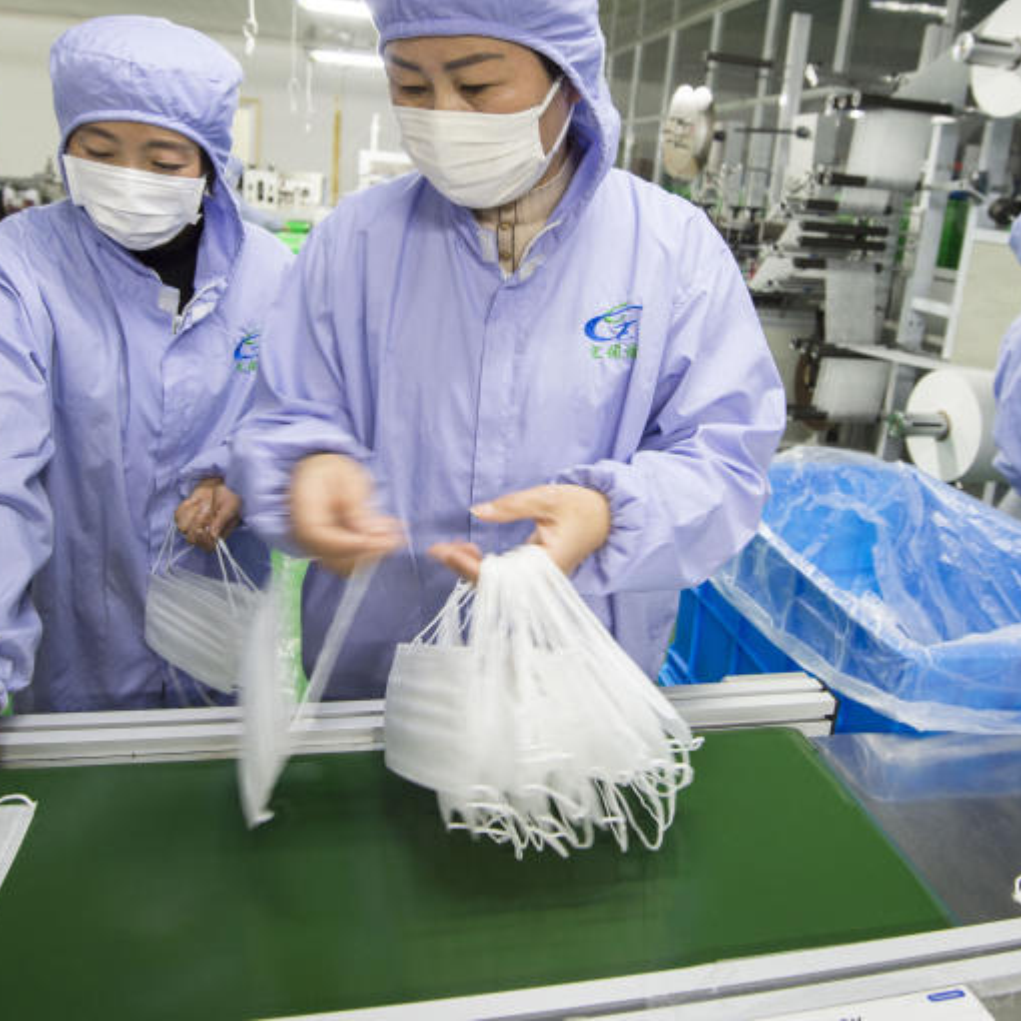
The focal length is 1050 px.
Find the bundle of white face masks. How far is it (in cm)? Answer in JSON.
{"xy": [533, 715], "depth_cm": 67.0}
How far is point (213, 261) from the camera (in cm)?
111.9
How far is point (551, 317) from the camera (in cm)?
85.9
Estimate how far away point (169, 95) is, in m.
1.039
